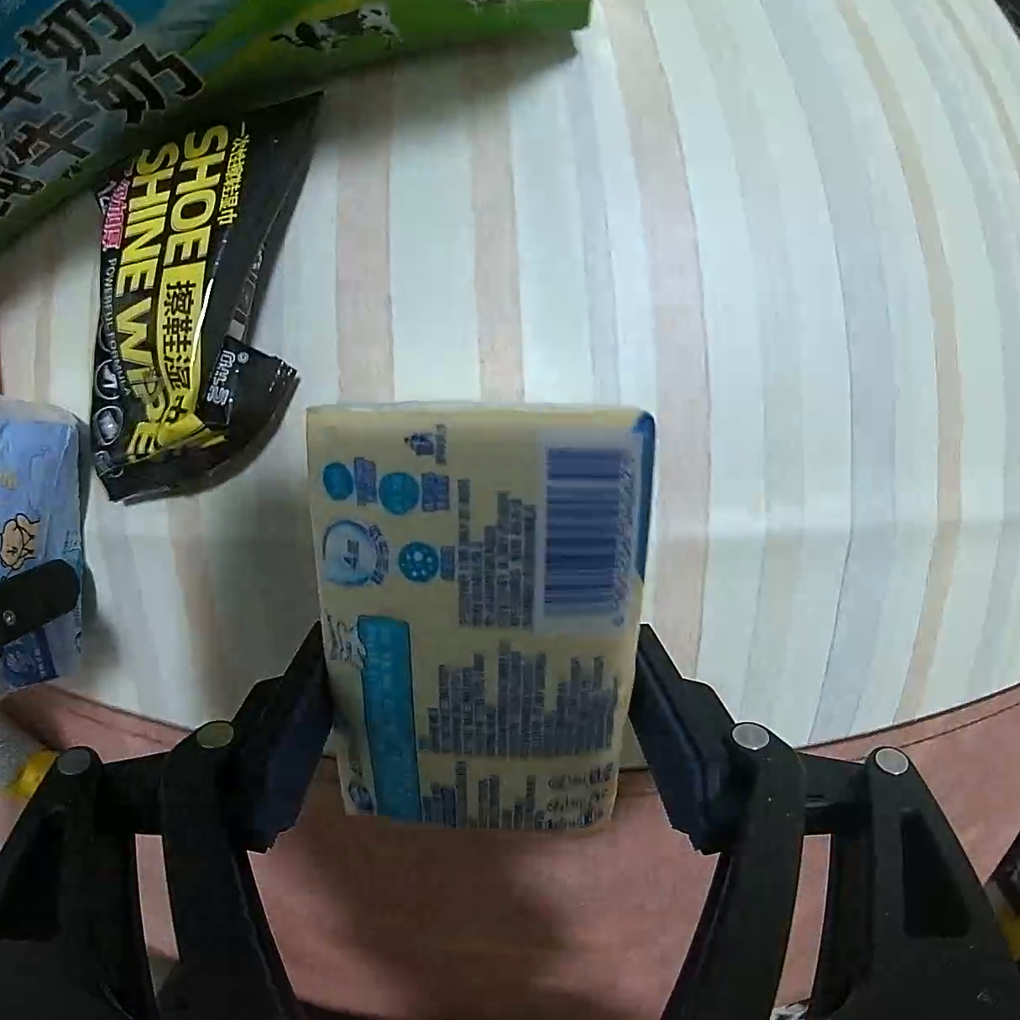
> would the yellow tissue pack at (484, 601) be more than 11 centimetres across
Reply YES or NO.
NO.
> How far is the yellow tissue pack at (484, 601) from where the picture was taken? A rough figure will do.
8 centimetres.
